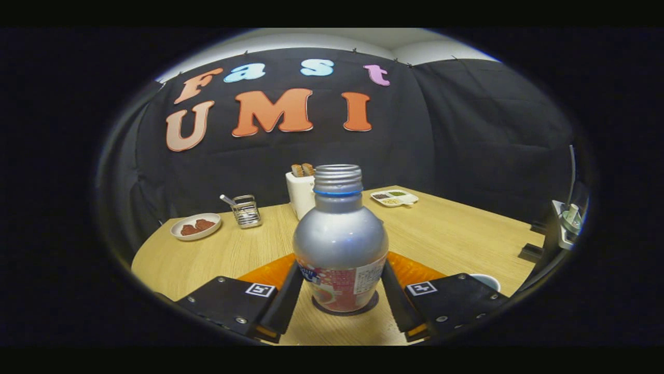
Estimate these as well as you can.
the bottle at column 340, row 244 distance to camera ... 0.091 meters
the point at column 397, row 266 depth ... 0.106 meters
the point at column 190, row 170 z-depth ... 0.487 meters
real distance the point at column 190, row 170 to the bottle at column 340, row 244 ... 0.711 meters
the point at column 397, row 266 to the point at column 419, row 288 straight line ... 0.038 meters
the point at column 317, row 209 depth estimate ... 0.105 meters
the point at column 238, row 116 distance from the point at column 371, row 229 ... 0.645 meters
